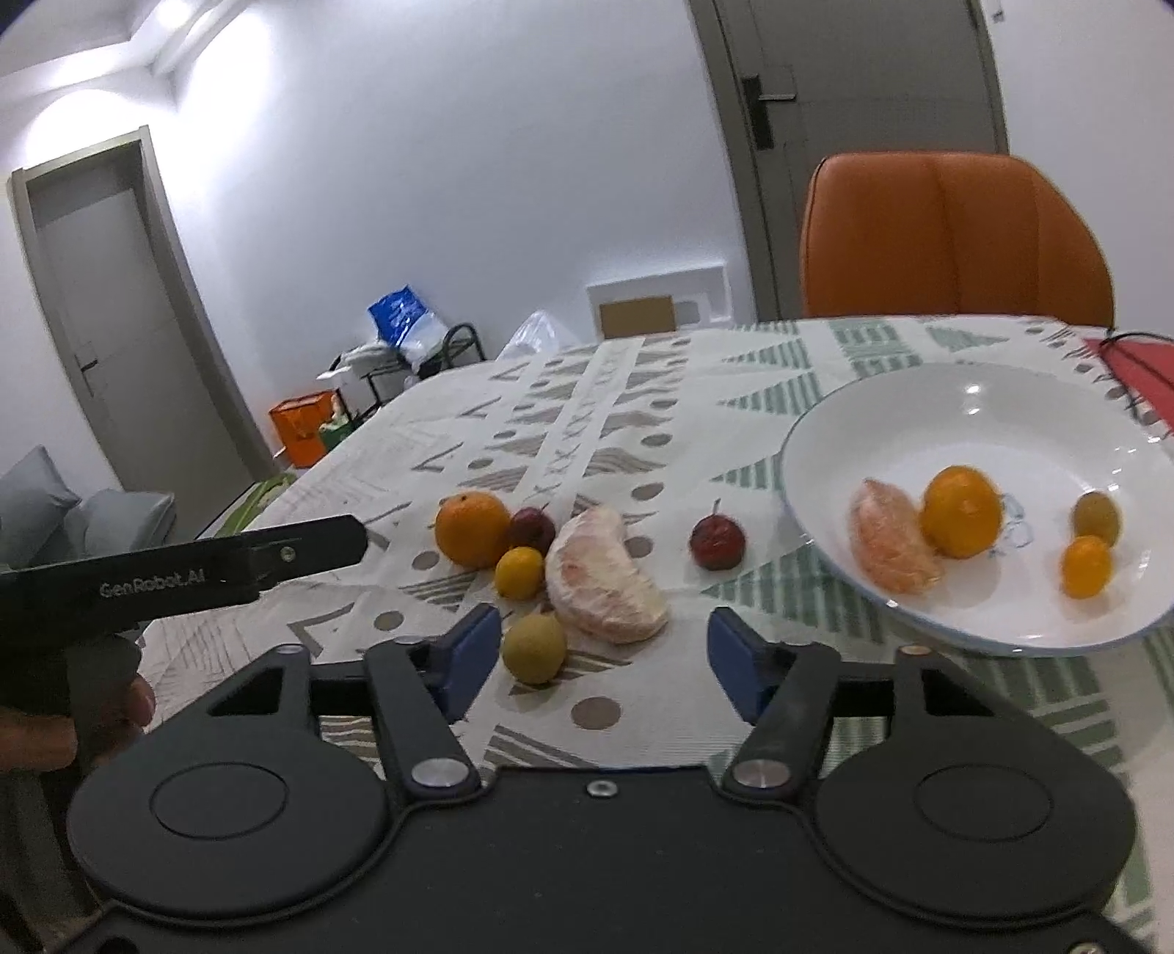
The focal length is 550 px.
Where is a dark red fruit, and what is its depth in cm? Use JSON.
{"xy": [532, 530], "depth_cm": 26.7}
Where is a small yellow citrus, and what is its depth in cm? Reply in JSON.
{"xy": [520, 572], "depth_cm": 24.8}
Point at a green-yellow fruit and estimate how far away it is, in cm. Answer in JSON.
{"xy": [535, 646], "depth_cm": 20.5}
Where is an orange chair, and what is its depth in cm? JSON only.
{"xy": [954, 235], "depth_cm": 57.6}
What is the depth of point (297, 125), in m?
1.591
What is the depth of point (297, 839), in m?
0.040
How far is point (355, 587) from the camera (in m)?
0.290
